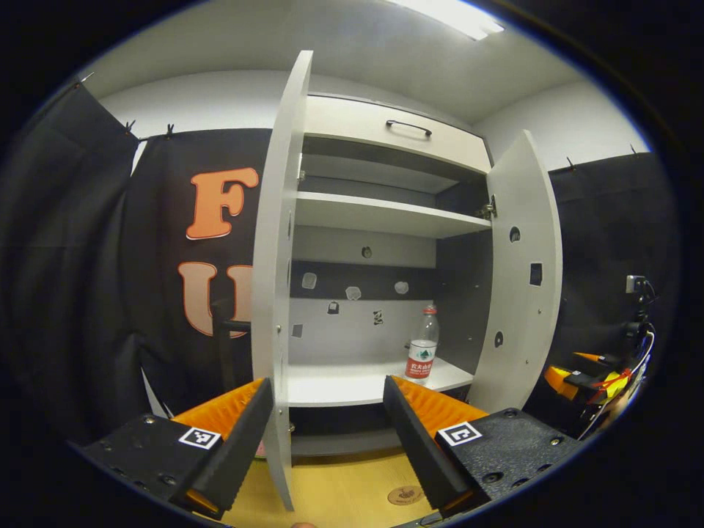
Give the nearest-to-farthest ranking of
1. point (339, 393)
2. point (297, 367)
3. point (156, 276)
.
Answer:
1. point (339, 393)
2. point (297, 367)
3. point (156, 276)

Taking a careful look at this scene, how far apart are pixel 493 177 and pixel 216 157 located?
97.1 cm

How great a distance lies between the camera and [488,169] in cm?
51.2

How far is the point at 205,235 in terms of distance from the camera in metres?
0.722

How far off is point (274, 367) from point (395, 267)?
627 mm

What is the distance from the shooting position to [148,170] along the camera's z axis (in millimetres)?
641

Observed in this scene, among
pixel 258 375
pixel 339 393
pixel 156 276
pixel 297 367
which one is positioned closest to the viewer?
pixel 258 375

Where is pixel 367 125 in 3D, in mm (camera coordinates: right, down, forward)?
(44, -341, 427)

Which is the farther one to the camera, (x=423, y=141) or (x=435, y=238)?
(x=435, y=238)

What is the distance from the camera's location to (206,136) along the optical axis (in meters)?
0.729

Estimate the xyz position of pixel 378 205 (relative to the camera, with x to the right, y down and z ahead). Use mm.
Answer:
(53, -131, 451)

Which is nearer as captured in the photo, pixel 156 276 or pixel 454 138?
pixel 454 138

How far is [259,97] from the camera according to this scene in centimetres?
80.6

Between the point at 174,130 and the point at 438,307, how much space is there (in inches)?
55.57

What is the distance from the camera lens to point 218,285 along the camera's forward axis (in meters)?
0.732

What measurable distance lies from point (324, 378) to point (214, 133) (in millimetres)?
1124

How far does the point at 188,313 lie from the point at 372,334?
668mm

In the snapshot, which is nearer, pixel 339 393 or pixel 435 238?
pixel 339 393

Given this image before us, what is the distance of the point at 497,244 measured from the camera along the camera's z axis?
49.4 centimetres

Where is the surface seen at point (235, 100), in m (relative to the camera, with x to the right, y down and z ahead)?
(-0.531, -0.921, 0.772)

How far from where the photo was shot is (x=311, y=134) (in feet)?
1.316

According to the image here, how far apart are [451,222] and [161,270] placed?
97.6 cm

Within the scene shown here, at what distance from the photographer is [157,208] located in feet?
2.184
